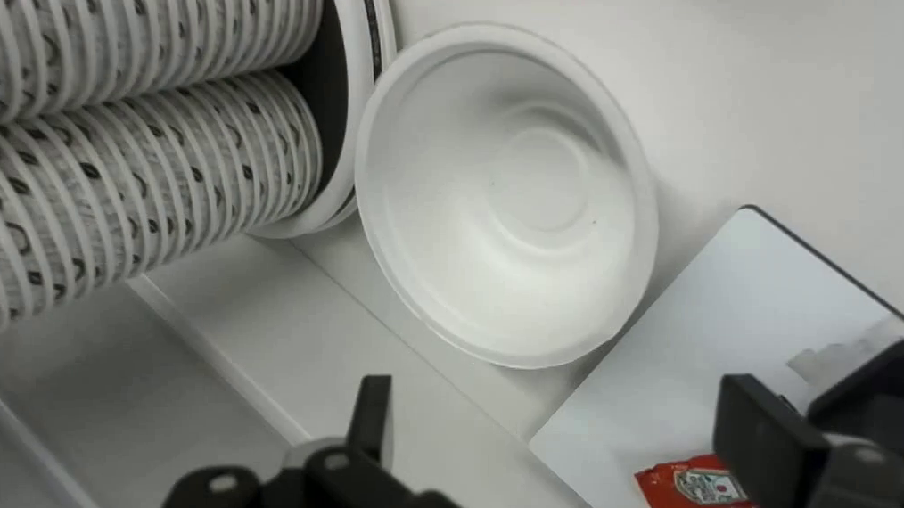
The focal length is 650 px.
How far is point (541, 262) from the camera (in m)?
0.344
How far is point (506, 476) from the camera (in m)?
0.411
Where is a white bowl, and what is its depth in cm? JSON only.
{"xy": [504, 196], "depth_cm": 34.2}
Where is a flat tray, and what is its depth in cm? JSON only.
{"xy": [689, 348], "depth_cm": 31.5}
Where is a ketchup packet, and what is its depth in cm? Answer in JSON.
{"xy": [694, 487], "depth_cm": 34.2}
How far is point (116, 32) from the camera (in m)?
0.266
